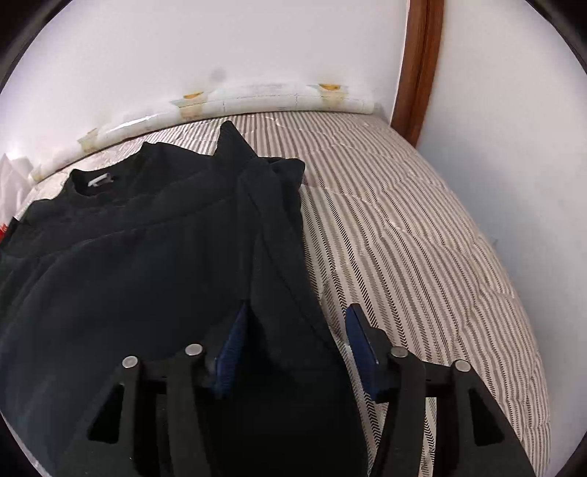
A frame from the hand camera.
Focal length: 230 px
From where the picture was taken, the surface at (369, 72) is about 34.0 centimetres away.
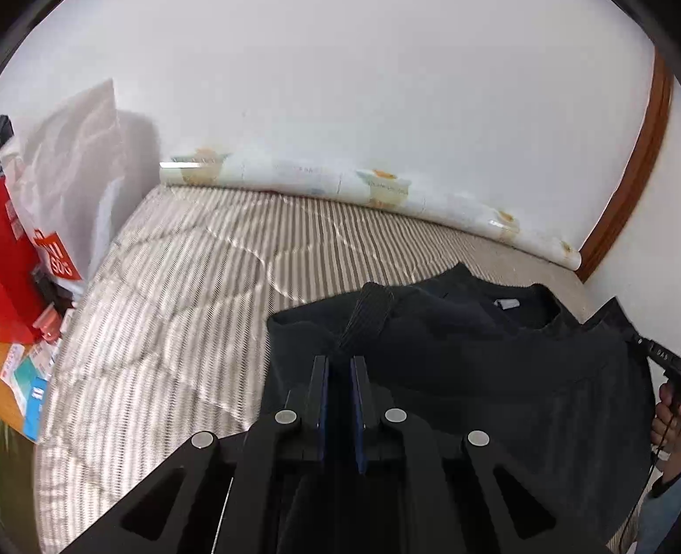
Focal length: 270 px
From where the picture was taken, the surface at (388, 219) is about 36.1 centimetres away.
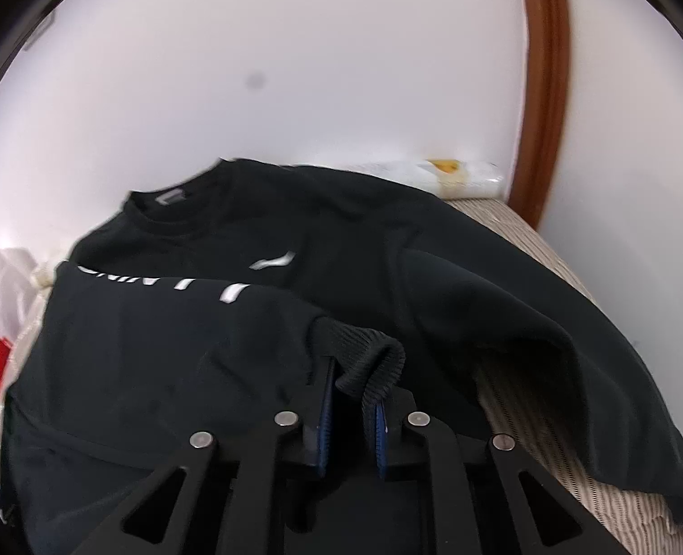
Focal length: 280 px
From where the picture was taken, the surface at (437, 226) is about 28.0 centimetres away.
